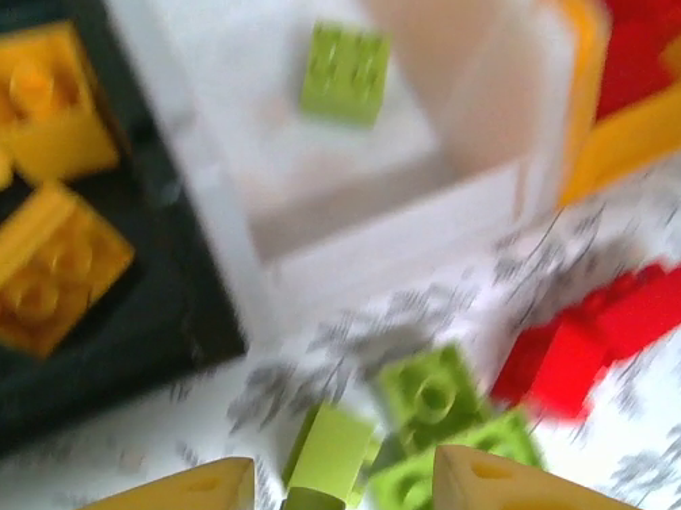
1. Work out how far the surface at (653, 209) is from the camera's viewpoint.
Around 0.242 metres.
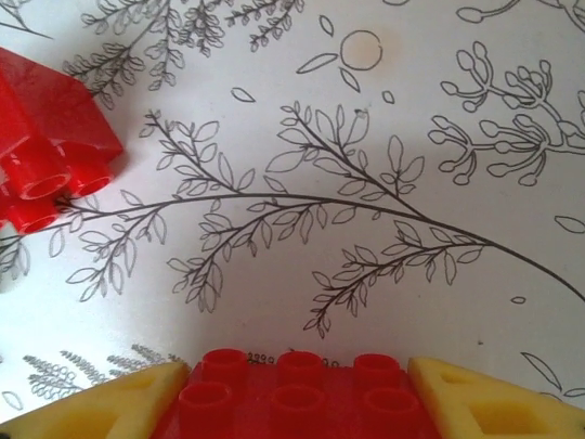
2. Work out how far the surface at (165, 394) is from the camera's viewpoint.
Around 0.078 metres.
